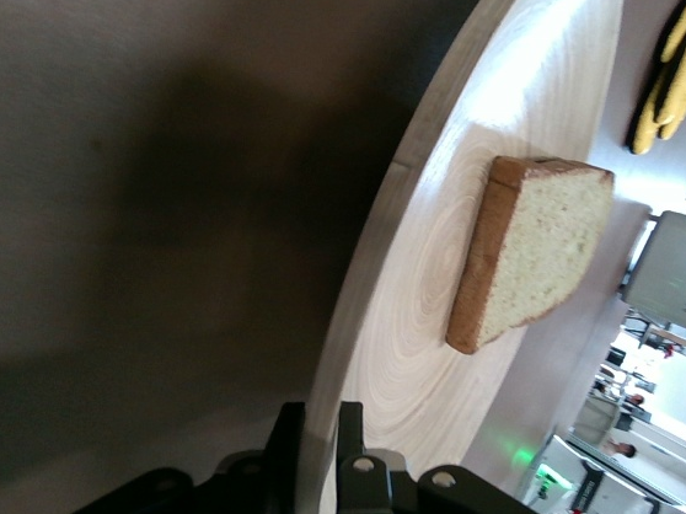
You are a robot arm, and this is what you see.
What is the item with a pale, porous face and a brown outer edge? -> A slice of bread
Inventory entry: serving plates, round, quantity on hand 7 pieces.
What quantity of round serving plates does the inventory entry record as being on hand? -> The inventory entry records 7 pieces on hand.
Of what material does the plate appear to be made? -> Pale, grained wood
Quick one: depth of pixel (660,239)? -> 1087 mm
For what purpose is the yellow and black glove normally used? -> It is normally used to protect the hand.
